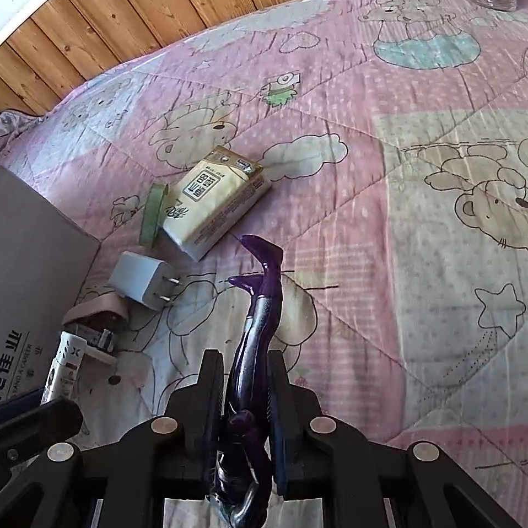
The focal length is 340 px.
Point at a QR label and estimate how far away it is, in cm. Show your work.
Position in the image: (206, 178)
Edges: (189, 196), (213, 172)
Size in the image = √((213 - 189)² + (196 - 172)²) = 34 px
Physical size ≈ 2.3 cm
Depth = focal length · physical size / size in the image = 340 · 2.3 / 34 = 23.0 cm
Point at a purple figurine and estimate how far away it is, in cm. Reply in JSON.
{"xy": [242, 479], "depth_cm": 9.1}
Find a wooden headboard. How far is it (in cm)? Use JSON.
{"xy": [141, 4], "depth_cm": 41.4}
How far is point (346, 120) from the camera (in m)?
0.231
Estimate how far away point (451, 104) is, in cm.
19.6
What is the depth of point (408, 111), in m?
0.209
